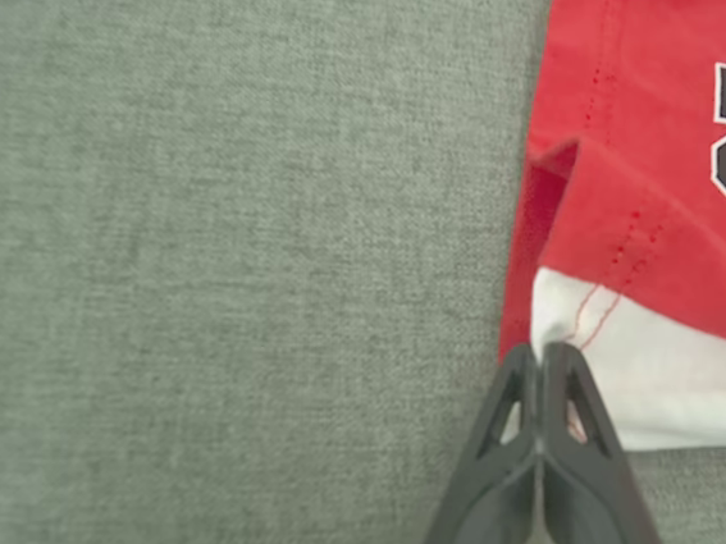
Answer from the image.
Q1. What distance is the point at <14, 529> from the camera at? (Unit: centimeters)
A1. ~9.5cm.

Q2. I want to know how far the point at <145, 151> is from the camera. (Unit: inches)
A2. ~4.7in.

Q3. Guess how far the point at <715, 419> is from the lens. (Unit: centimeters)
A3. ~10.0cm.

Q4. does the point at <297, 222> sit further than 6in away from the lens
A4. No.

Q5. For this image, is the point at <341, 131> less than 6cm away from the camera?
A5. No.

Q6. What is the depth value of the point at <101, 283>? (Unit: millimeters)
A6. ~109mm.

